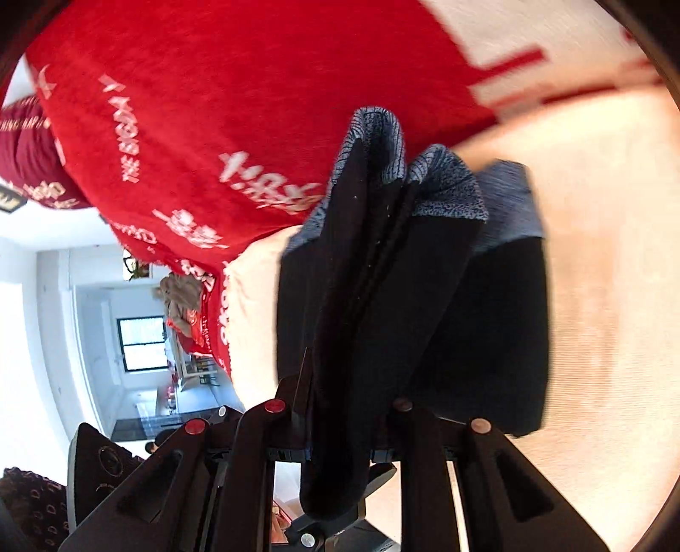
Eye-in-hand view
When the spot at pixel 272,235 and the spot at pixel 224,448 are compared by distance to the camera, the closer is the spot at pixel 224,448.
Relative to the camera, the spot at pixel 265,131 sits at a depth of 8.6 in.
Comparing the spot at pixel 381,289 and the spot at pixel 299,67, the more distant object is the spot at pixel 299,67.
